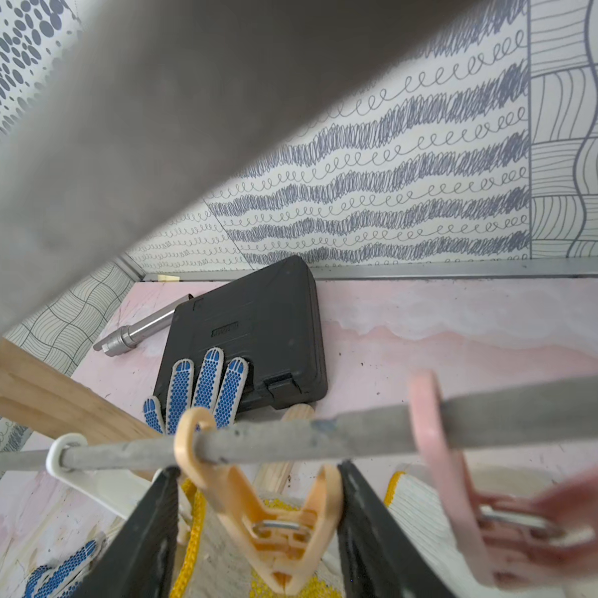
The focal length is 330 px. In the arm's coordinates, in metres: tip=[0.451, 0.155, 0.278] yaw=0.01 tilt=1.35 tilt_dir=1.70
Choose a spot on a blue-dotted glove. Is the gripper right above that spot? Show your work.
Blue-dotted glove: pixel (182, 391)
Spot straight below the gripper: (254, 483)
Error right in the picture ~ -0.200 m
Error up in the picture ~ 0.198 m
Picture right, in the arm's axes = (cos(yaw), sin(yaw)) = (cos(0.01), sin(0.01)) = (1.000, 0.010)
Picture up, in the arm's axes = (-sin(yaw), cos(yaw)) = (-0.010, 1.000)
Move = error right * picture right + error up * picture up = -0.200 * (1.000, 0.010) + 0.198 * (-0.010, 1.000) = (-0.202, 0.196) m
Target = tip + move = (0.451, 0.155) + (-0.202, 0.196) = (0.249, 0.351) m
Length of the move = sqrt((-0.202)**2 + 0.196**2) = 0.281 m
Lined up (within 0.02 m)? 0.281 >= 0.02, so no
